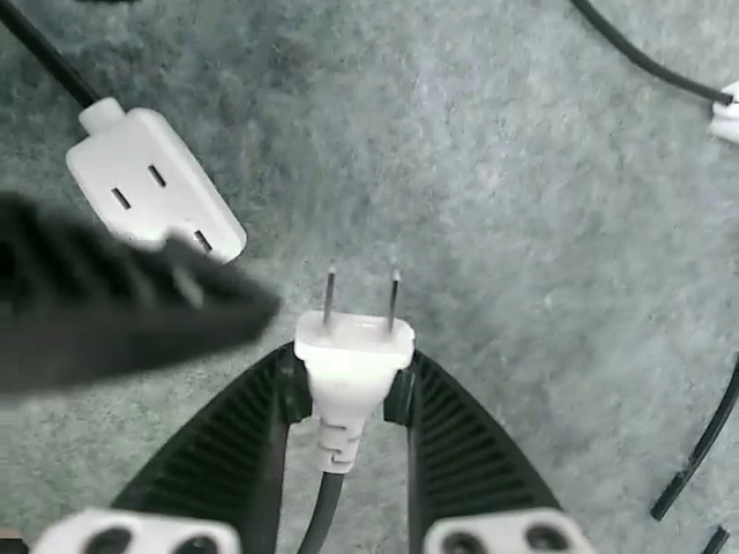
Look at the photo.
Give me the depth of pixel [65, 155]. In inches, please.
Approximately 6.3 inches.
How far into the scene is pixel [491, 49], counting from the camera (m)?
Roughly 0.172 metres.
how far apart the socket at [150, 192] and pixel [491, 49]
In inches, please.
They're about 4.6 inches apart.
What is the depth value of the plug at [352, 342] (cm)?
The plug at [352, 342] sits about 11.1 centimetres away.
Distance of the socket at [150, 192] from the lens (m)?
Looks like 0.149 metres.
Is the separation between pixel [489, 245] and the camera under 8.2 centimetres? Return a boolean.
False
